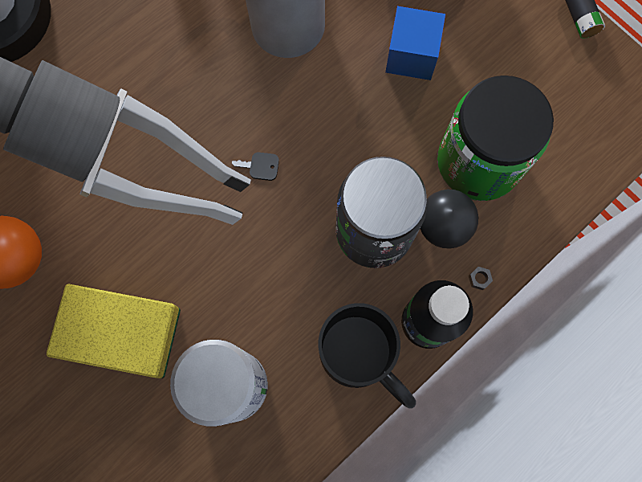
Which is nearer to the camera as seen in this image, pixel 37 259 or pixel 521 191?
pixel 37 259

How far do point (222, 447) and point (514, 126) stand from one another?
15.38 inches

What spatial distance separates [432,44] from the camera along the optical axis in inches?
26.18

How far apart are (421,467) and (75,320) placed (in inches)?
13.37

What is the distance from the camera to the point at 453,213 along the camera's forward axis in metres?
0.616

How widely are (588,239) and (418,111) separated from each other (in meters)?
0.479

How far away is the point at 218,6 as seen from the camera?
0.732 metres

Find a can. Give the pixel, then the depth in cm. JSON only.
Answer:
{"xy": [217, 383], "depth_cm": 51.9}

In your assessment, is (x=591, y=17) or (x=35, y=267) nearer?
(x=35, y=267)

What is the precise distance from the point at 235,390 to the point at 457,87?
1.296ft

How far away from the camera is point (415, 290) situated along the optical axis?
2.158 ft

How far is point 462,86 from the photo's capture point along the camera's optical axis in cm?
70.7

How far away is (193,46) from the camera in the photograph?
0.721 m

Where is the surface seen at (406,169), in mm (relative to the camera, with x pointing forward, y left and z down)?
(562, -71, -59)

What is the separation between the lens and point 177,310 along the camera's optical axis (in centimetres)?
64.3

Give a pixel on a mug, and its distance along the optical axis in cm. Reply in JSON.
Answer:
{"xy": [363, 349], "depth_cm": 64.1}

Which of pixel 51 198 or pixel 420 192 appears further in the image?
pixel 51 198

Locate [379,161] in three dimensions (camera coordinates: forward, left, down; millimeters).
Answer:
(564, -49, -67)

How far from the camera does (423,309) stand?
1.823ft
